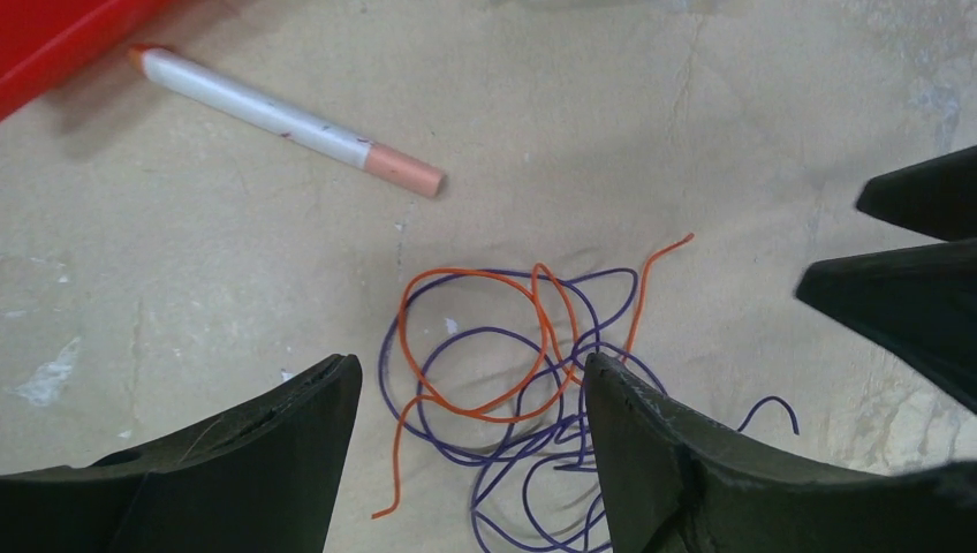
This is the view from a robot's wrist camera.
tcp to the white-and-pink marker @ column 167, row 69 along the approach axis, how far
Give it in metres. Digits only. 0.100
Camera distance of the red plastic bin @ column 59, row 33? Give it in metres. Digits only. 0.156
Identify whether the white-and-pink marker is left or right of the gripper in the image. left
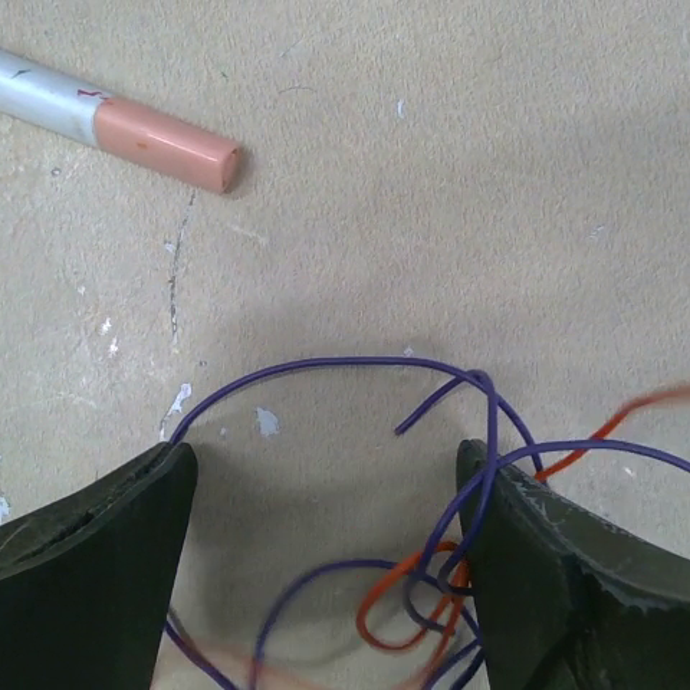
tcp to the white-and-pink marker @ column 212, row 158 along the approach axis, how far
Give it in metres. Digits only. 0.041
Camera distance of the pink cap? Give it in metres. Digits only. 0.136
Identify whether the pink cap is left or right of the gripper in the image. left
